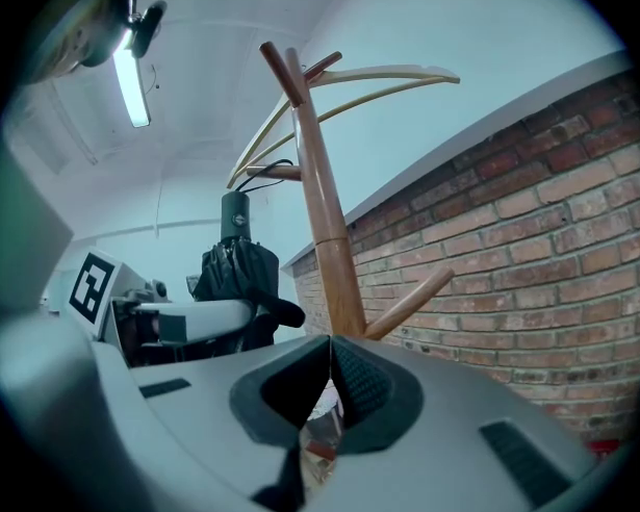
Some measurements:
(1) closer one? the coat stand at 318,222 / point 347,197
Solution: Should be the coat stand at 318,222.
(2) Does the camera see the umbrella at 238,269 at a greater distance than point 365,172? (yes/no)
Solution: no
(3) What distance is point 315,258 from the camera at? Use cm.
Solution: Looks like 122.6 centimeters.
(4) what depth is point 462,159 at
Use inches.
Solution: The camera is 11.9 inches from point 462,159.
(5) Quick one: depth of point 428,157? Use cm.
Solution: Roughly 30.1 centimeters from the viewpoint.
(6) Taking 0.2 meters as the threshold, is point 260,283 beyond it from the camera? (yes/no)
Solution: no
